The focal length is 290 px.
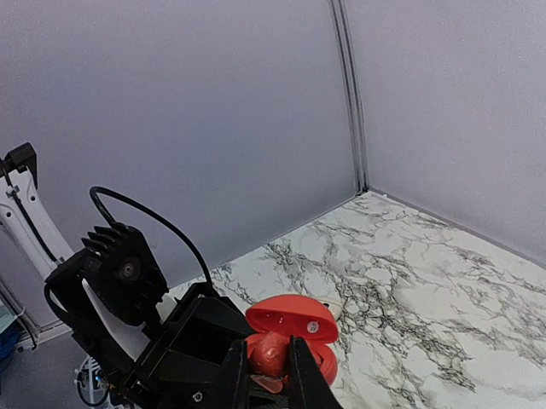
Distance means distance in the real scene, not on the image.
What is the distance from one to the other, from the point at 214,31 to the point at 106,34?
234 millimetres

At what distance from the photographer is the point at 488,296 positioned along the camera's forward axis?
399 millimetres

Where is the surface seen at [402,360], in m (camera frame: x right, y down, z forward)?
(0.202, 0.233, 0.361)

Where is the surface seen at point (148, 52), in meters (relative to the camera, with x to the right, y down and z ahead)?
(-0.239, -0.307, 0.517)

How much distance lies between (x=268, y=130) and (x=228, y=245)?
30.4 centimetres

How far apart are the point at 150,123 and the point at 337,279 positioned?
19.42 inches

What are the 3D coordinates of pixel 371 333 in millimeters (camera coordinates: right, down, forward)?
(170, 210, 421)

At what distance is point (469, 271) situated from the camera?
465mm

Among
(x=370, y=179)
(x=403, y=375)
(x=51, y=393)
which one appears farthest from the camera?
(x=370, y=179)

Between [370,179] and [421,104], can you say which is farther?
[370,179]

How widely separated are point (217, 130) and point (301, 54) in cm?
29.7

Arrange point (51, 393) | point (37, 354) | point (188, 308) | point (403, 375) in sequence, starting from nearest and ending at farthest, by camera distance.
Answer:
1. point (188, 308)
2. point (403, 375)
3. point (51, 393)
4. point (37, 354)

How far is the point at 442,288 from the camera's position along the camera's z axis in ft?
1.494

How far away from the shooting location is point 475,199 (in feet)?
1.798

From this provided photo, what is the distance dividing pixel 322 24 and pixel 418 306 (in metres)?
0.711

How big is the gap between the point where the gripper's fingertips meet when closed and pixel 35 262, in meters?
0.287

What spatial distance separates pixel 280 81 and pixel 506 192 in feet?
1.898

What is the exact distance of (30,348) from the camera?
0.488m

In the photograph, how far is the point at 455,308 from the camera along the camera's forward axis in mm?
407

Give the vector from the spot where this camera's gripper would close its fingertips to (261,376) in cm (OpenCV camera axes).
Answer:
(-0.3, 1.2, 0.2)

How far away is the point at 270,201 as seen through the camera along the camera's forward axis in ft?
2.502

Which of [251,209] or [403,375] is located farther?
[251,209]

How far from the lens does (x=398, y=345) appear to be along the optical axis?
0.385m

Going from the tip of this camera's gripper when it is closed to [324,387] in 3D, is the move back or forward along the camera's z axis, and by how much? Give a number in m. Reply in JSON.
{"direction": "back", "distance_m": 0.030}

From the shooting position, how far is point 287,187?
2.547 ft

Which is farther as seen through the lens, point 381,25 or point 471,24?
point 381,25

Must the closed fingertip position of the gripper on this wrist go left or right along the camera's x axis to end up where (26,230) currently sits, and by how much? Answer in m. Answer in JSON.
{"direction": "left", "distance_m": 0.258}
